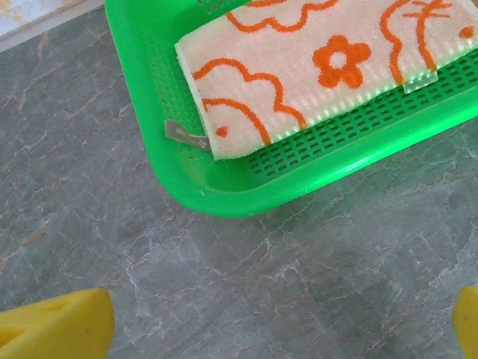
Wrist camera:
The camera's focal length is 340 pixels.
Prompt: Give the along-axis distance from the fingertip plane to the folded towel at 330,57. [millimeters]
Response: 240 mm in the pointing direction.

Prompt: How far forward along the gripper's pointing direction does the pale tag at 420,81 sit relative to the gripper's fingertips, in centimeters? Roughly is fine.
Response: Approximately 24 cm.

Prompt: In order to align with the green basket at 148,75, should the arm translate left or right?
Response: Left, that's it.

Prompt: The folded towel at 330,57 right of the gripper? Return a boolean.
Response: True

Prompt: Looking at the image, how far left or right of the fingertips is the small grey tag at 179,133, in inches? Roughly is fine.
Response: For the small grey tag at 179,133: 3 in to the left.

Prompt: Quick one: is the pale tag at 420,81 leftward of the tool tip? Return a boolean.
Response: False

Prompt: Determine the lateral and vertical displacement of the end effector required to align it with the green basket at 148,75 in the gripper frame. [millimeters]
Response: The alignment correction needed for the green basket at 148,75 in the gripper frame is 104 mm to the left and 28 mm up.

